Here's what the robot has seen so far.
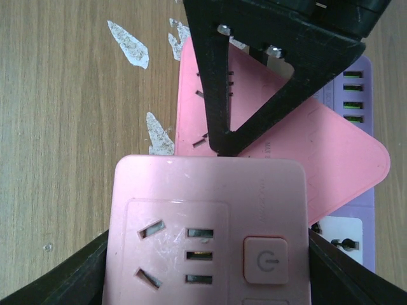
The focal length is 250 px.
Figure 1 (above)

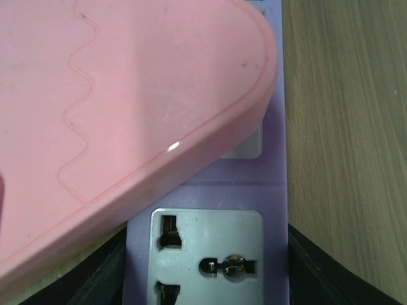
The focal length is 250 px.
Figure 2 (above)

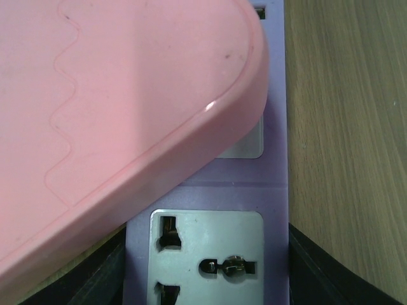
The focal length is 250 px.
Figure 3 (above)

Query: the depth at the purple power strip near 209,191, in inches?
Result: 3.0
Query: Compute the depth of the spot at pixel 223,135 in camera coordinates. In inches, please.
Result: 2.6
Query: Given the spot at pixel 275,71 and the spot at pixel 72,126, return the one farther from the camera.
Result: spot at pixel 275,71
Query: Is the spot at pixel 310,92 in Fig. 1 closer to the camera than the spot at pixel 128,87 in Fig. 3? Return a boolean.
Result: false
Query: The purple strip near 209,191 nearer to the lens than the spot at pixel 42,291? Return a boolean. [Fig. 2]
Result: false
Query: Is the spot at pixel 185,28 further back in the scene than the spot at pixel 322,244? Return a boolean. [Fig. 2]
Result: false
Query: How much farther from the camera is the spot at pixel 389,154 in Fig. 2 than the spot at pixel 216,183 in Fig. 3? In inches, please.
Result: 2.8
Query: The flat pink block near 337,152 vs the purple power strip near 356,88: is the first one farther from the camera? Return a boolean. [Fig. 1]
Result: false
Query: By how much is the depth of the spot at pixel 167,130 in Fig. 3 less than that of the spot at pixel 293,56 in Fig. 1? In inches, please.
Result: 1.1
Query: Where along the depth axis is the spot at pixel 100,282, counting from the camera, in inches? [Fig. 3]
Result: 2.5
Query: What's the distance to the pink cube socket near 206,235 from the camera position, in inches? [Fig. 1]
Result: 2.9
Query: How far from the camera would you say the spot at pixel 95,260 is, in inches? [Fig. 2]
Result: 2.6
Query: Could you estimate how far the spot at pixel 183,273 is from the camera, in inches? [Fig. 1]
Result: 2.8
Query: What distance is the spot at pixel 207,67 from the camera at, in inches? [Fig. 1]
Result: 4.2
